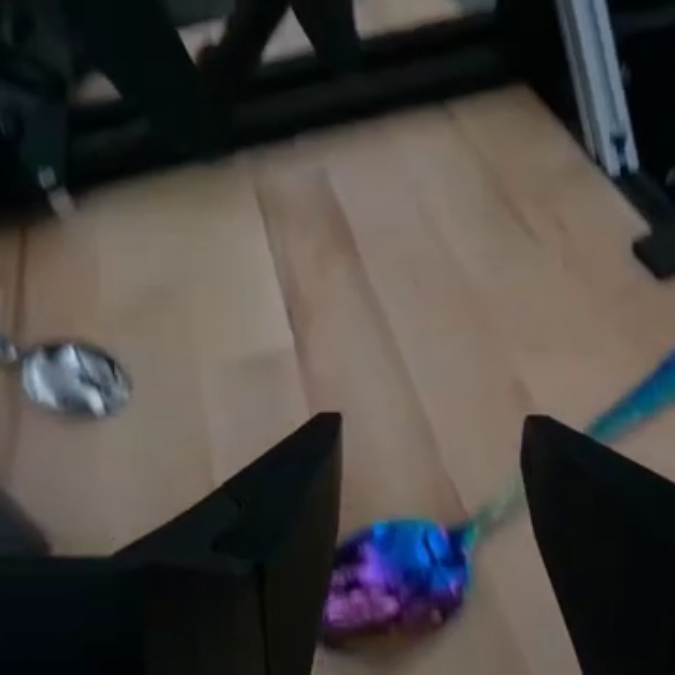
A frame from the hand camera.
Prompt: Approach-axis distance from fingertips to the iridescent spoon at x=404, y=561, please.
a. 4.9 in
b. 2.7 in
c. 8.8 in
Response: b

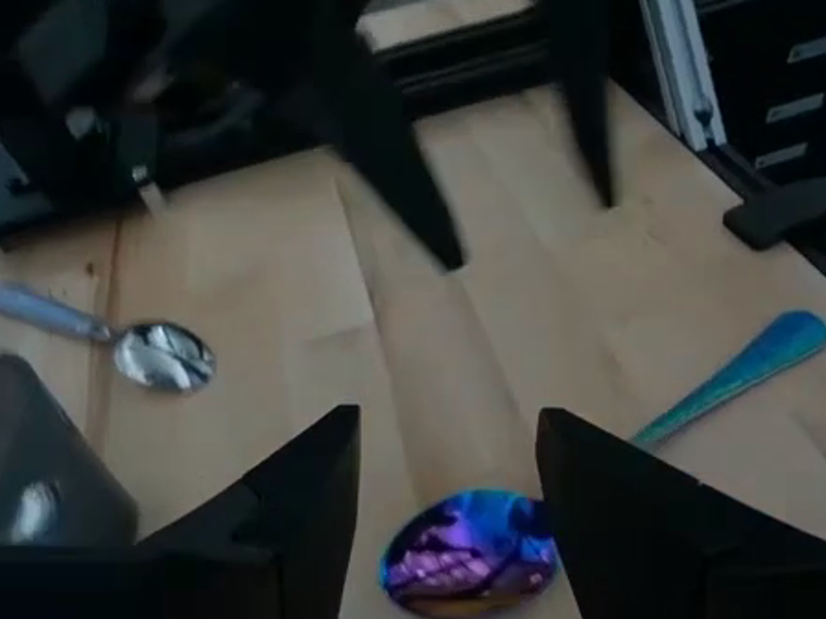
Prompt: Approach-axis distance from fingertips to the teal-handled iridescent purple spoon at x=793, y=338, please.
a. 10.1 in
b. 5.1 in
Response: b

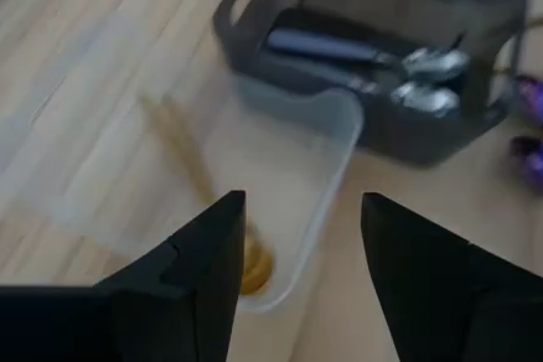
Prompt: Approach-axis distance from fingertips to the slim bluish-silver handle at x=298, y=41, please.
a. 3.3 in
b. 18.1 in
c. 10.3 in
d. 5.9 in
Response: c

